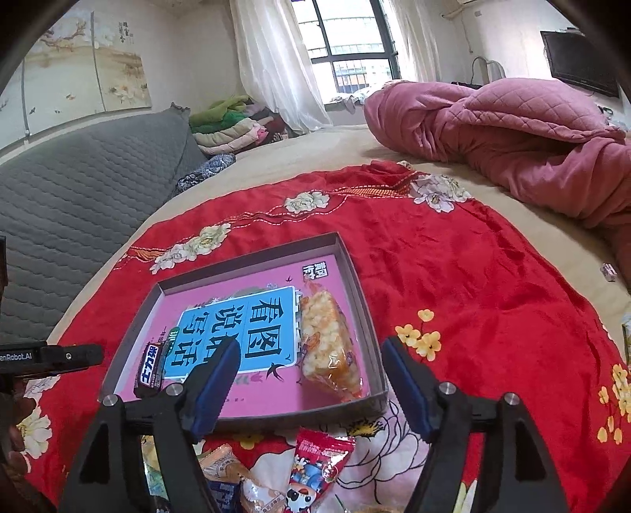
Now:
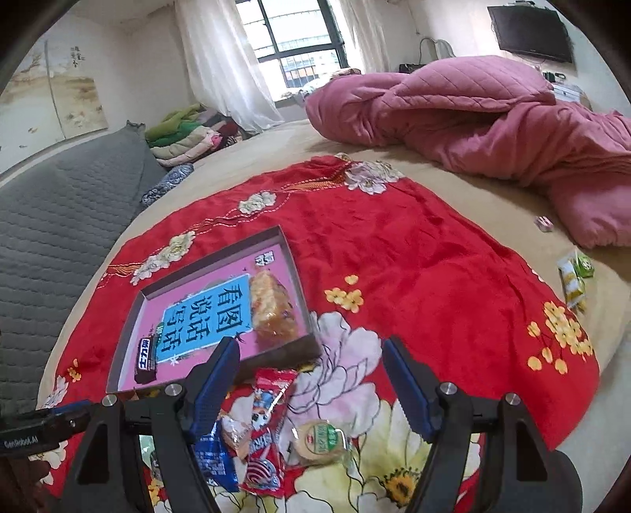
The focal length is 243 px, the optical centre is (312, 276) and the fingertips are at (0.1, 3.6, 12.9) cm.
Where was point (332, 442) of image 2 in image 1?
out of view
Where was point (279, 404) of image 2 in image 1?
[329, 481]
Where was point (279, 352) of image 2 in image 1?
[334, 410]
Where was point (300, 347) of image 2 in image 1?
[362, 405]
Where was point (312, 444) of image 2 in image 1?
out of view
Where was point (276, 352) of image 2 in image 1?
[331, 410]
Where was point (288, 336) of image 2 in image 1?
[349, 389]
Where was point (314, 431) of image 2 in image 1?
out of view
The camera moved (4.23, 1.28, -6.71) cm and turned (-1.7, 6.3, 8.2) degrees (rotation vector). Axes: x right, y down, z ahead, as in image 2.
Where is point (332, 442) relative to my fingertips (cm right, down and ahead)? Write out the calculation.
Match in image 1: out of view, so can't triangulate
Depth ≈ 14.3 cm
Right of the camera ≈ 1.4 cm
Down from the camera ≈ 11.8 cm
From the fingertips = (right, down, depth) - fingertips = (1.4, 11.8, 14.3) - (0.1, 3.6, 12.9) = (1.3, 8.2, 1.4) cm
Would closing now pinch that exact spot? no
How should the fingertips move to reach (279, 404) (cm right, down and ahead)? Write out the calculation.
Match in image 1: (329, 481)
Lens distortion: too large to triangulate
Depth ≈ 17.8 cm
Right of the camera ≈ -2.7 cm
Down from the camera ≈ 10.5 cm
From the fingertips = (right, down, depth) - fingertips = (-2.7, 10.5, 17.8) - (0.1, 3.6, 12.9) = (-2.8, 6.9, 4.9) cm
Would closing now pinch that exact spot? no
